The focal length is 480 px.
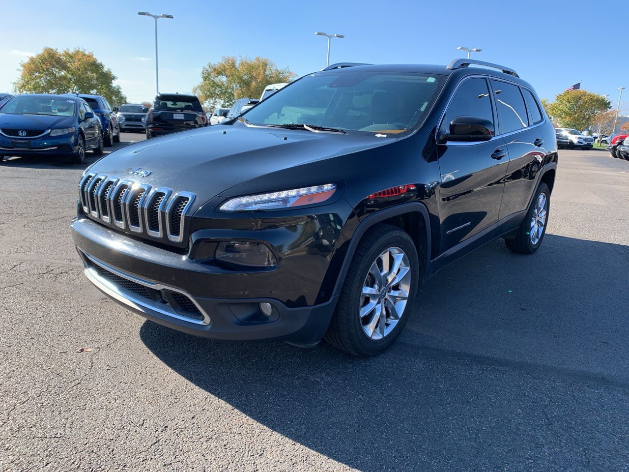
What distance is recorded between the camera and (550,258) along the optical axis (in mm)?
5398

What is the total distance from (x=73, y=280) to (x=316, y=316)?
8.23ft

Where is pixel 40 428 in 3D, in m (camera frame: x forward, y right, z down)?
(2.21, -1.26, 0.88)

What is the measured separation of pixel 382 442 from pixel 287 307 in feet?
2.51

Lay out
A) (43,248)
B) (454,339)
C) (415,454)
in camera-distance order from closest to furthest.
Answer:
(415,454)
(454,339)
(43,248)

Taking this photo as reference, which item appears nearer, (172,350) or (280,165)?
(280,165)

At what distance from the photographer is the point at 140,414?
236 centimetres

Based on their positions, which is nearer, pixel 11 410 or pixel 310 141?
pixel 11 410

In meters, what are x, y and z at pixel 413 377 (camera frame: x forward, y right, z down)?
(2.77, 0.57, 0.81)

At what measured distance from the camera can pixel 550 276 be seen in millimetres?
4750

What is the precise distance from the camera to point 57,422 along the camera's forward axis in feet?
7.40

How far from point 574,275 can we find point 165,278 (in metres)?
4.16

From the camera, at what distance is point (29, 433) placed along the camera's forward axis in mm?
2176

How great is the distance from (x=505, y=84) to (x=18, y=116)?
33.5 feet

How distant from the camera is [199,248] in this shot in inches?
89.2

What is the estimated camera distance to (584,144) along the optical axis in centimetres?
3819

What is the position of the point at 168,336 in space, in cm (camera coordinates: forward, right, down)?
(309, -94, 65)

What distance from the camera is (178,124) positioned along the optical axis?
50.3ft

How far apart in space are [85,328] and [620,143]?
28.8 metres

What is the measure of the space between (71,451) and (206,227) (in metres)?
1.13

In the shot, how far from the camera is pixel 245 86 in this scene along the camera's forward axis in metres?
63.6

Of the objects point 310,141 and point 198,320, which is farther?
point 310,141

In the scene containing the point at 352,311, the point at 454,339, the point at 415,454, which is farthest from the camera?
the point at 454,339
